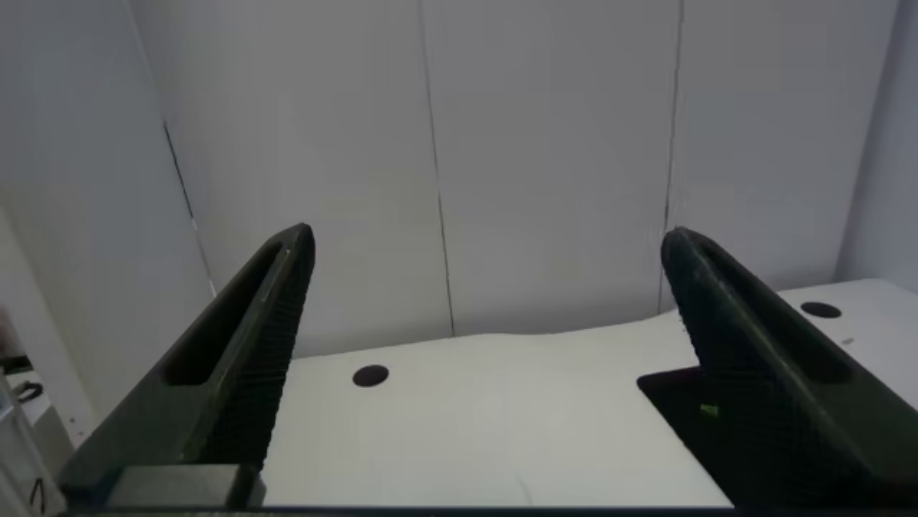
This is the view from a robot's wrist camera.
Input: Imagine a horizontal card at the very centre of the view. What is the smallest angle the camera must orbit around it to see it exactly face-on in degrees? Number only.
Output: 68
